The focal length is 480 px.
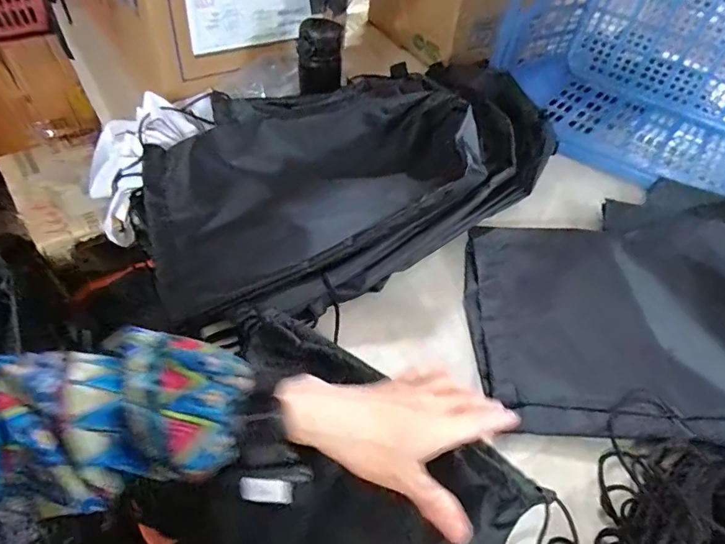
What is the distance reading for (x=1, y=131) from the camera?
110.9 cm

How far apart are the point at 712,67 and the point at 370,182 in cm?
66.0

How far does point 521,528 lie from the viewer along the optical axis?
39.4 centimetres

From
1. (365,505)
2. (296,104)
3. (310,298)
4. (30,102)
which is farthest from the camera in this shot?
(30,102)

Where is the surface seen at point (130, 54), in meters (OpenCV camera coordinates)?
(-0.574, -0.537, 1.174)

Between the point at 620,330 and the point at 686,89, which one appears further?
the point at 686,89

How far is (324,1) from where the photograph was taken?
0.674 m

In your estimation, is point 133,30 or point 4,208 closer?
point 133,30

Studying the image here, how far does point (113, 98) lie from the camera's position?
1265 mm

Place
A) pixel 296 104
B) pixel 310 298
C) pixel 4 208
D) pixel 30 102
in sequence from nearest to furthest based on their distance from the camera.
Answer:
pixel 310 298 → pixel 296 104 → pixel 30 102 → pixel 4 208

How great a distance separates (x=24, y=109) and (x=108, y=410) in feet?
3.573

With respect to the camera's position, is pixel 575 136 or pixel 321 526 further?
pixel 575 136

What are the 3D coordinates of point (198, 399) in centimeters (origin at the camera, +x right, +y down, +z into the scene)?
(-10.3, 8.0, 29.8)

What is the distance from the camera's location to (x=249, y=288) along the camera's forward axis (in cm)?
47.7

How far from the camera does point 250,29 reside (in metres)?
0.682

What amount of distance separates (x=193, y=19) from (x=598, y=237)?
23.51 inches

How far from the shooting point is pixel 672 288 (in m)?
0.561

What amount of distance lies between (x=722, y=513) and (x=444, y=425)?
0.220 m

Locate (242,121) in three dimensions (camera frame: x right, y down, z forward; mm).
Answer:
(-163, -204, 646)

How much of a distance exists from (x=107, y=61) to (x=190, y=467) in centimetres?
124.1

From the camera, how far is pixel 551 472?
42.9 cm

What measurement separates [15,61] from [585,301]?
1157mm

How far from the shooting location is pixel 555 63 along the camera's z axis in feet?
2.947
